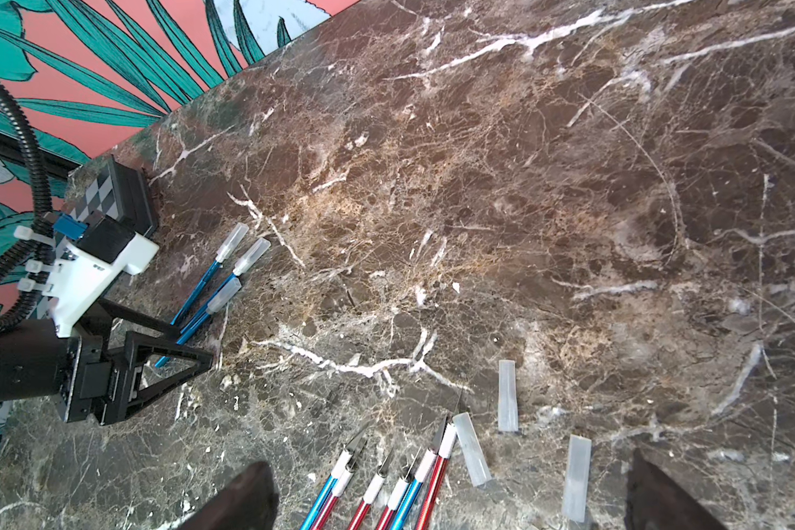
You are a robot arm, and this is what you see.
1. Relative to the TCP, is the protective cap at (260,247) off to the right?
no
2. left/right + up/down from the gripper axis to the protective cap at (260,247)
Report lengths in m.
left: 0.194 / down: 0.057
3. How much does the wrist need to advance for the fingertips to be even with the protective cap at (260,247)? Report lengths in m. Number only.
0.278
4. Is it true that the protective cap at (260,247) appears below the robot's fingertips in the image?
no
